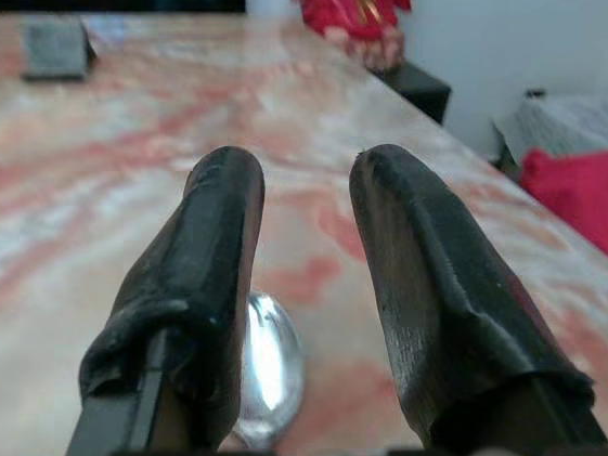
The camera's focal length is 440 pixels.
How far from the camera would you say the surface at (42, 101) is? Round it. Write numbers in words.
Answer:
forty centimetres
Which one is more in the foreground, the surface at (365, 430) or the surface at (579, 375)?
Answer:
the surface at (579, 375)
Give me the direct distance from the surface at (35, 393) to the surface at (578, 354). Round it. Write numbers in words.
Answer:
twenty-five centimetres
Next: the surface at (35, 393) or the surface at (578, 354), which is closer to the camera?
Answer:
the surface at (35, 393)
How far apart, point to point, are the surface at (579, 375) and the surface at (434, 181)? Round it. Write numbers in words.
Answer:
four centimetres
Judging by depth only, is the surface at (434, 181) nearer to the viewer than the surface at (72, 400)?
Answer:
yes
